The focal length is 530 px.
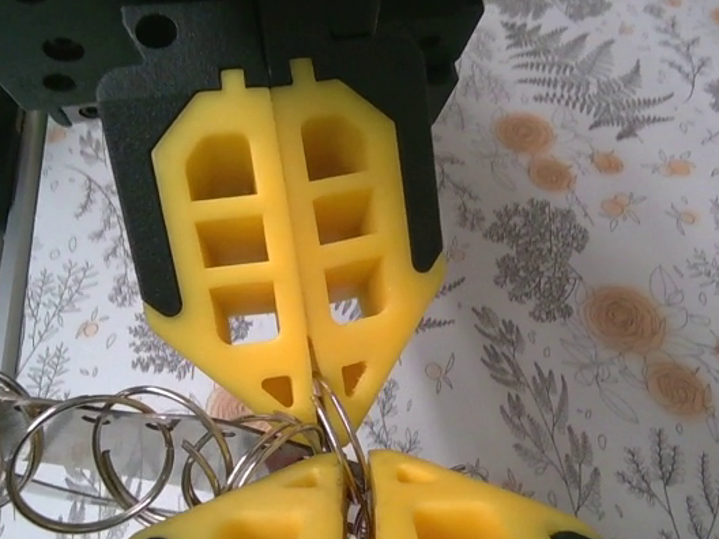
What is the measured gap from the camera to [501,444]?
0.791ft

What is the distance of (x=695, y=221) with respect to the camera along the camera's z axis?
31.5 centimetres

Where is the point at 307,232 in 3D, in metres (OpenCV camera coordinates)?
(-0.009, -0.006, 0.089)

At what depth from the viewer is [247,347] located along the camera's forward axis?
9.0cm

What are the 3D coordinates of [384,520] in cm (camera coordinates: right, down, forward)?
(0.3, 3.2, 6.7)

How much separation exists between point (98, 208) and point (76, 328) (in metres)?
0.086

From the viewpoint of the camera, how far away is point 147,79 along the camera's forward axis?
83mm

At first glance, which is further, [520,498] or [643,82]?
[643,82]

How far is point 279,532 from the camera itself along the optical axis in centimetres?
7.1

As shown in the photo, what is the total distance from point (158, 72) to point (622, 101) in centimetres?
38.0

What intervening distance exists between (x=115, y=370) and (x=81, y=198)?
0.131 metres

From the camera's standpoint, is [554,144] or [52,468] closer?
[52,468]

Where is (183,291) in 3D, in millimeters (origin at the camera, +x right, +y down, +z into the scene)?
(-29, 4, 86)

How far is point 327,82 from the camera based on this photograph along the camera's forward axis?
0.287 ft

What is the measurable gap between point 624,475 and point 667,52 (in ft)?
1.112

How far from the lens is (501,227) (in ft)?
1.032

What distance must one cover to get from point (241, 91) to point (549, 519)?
76 millimetres

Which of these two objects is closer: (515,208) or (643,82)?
(515,208)

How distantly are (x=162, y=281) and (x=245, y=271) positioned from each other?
13mm

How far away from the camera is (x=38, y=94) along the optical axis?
0.104m

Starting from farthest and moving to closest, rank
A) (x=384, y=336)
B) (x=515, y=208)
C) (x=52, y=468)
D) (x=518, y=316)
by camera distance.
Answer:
(x=515, y=208)
(x=518, y=316)
(x=52, y=468)
(x=384, y=336)

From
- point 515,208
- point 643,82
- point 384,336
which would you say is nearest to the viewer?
point 384,336

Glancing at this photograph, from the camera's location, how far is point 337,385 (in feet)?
0.313
